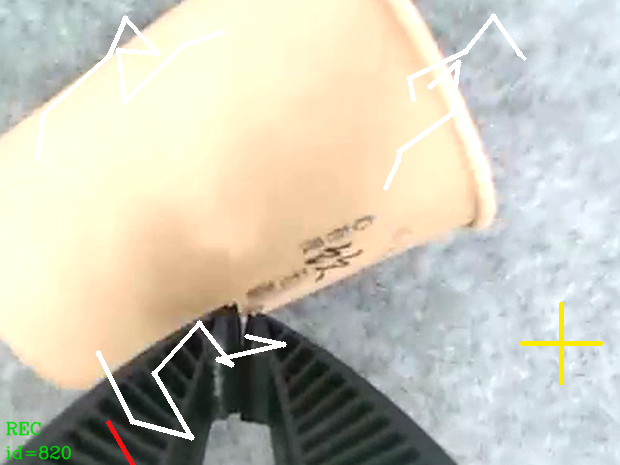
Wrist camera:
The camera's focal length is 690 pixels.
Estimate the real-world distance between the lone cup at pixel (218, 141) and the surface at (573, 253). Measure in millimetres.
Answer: roughly 107 mm
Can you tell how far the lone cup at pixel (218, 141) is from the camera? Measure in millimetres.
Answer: Maybe 123 mm.
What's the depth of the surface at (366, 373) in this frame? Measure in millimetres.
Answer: Looks like 180 mm.
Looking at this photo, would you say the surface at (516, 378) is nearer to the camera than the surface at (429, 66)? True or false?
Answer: false
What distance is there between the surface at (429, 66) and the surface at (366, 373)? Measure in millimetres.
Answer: Just about 92 mm.
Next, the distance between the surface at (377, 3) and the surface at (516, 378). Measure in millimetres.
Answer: About 113 mm.
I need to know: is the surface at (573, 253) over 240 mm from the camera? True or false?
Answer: false
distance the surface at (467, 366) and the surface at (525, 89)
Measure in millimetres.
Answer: Roughly 73 mm in a straight line.
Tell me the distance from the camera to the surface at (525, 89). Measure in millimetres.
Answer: The camera is 181 mm from the surface at (525, 89).
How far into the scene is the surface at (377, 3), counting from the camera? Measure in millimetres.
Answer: That's 112 mm.
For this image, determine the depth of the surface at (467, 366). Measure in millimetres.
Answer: It's about 183 mm away.
